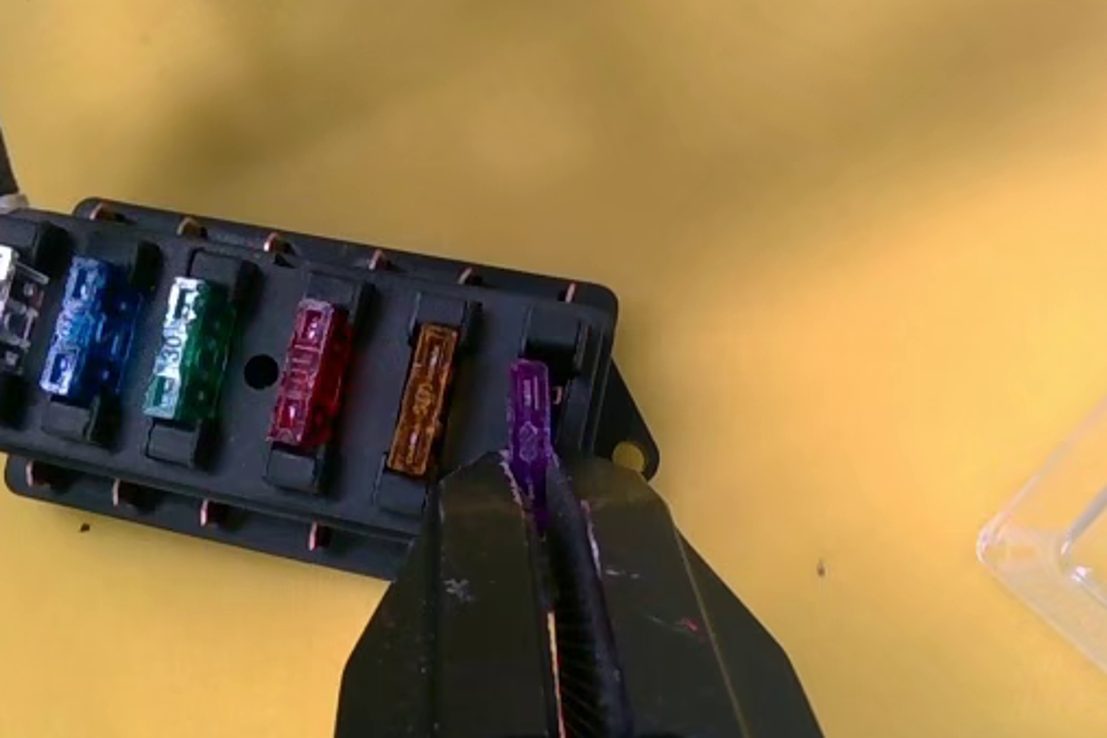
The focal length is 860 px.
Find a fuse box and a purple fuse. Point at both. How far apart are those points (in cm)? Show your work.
Fuse box: at (265, 389), depth ~ 12.2 cm
Purple fuse: at (531, 439), depth ~ 10.5 cm
Difference across the image ~ 3.7 cm
Depth difference = 12.2 - 10.5 = 1.7 cm
Total distance = sqrt(difference across the image**2 + depth difference**2) = sqrt(3.7**2 + 1.7**2) = 4.1 cm
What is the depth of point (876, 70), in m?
0.138
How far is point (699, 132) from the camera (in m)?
0.140
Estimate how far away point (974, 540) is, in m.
0.123
